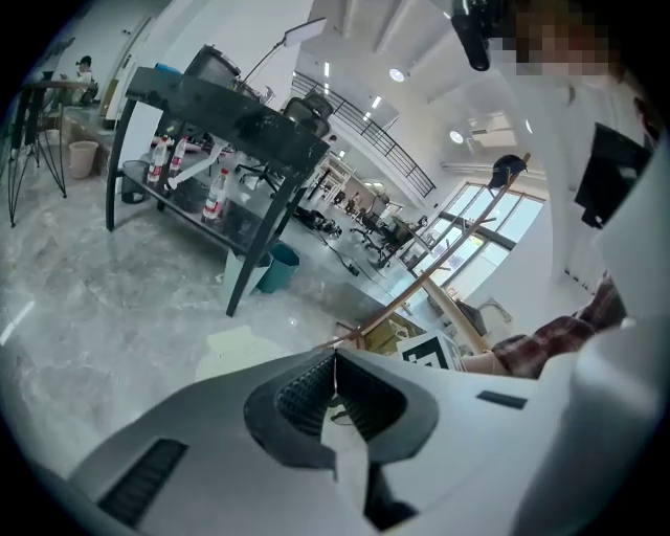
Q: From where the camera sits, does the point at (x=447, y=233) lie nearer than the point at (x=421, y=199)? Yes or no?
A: yes
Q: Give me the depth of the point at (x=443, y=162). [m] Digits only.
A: 4.8
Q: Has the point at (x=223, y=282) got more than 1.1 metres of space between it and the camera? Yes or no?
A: no
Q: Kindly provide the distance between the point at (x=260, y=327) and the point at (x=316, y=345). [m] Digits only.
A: 0.4
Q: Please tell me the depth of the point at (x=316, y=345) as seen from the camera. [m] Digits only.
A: 1.0
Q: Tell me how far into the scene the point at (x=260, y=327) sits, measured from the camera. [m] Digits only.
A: 0.8
